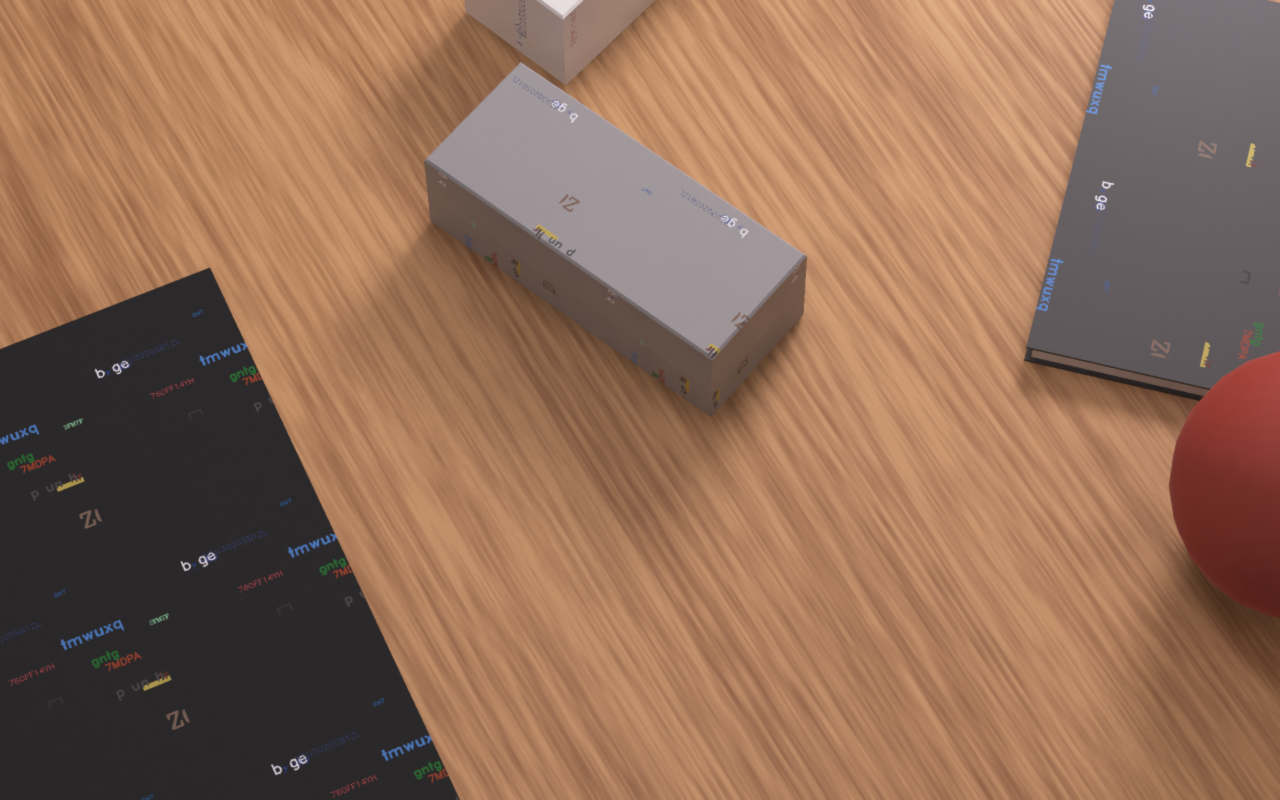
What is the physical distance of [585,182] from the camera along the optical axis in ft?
3.900

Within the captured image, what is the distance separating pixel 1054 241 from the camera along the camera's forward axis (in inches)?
47.65

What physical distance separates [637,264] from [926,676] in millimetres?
154

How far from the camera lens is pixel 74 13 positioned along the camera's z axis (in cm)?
126.6

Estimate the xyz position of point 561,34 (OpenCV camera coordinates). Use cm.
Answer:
(-2.5, -11.7, 122.5)

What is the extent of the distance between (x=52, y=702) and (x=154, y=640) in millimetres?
35

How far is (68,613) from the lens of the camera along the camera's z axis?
44.47 inches

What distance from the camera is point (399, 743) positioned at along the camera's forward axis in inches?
43.65

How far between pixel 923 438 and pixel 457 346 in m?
0.149

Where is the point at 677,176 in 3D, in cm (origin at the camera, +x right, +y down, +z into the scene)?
(1.2, -7.0, 118.9)

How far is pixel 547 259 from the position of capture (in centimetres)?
118.6

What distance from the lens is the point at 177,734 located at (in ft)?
3.644

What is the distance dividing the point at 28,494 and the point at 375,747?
5.33 inches

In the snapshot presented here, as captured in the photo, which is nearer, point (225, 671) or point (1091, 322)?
point (225, 671)

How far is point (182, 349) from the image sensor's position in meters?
1.172

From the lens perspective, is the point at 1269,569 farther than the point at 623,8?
No
